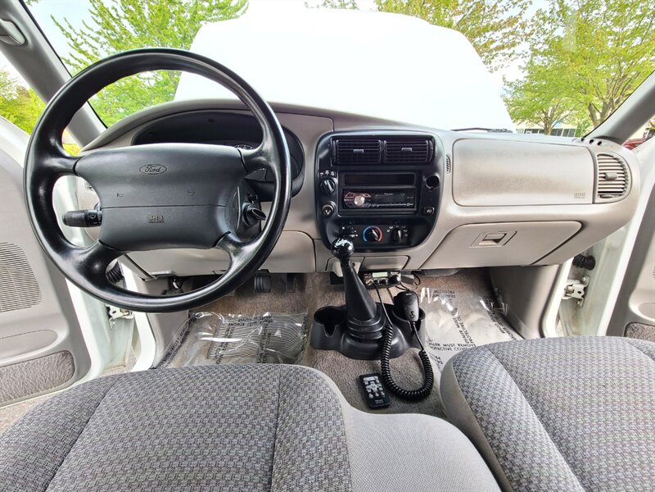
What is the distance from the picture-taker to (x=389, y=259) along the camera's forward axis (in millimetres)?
1291

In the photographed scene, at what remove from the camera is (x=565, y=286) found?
1.55 m

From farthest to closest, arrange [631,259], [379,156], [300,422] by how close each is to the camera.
[631,259] > [379,156] > [300,422]

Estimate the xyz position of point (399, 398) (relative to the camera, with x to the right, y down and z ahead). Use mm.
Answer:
(274, 575, 1186)

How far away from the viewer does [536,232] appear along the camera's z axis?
1.19 m

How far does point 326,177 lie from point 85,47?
1.14m

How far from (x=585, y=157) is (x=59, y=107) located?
1.55 meters

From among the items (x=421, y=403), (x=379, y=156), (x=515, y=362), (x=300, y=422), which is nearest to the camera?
(x=300, y=422)

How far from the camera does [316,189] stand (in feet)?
3.39

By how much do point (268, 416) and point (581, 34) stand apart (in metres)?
1.96

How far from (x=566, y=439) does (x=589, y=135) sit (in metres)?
1.39

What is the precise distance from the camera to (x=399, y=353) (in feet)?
4.48

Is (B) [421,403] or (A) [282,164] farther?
(B) [421,403]

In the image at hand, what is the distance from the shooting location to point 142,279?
1342 mm

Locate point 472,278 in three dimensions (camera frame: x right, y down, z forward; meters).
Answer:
(0.86, 0.19, 1.85)

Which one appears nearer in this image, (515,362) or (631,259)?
(515,362)

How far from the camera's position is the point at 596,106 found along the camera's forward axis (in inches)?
55.2

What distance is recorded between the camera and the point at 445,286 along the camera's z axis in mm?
1817

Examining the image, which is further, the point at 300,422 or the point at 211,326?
the point at 211,326

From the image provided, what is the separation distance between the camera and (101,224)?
29.6 inches

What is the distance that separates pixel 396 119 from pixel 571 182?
2.14 ft

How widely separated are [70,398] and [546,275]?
181 cm

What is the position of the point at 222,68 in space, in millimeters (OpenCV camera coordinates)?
(-224, -378, 668)
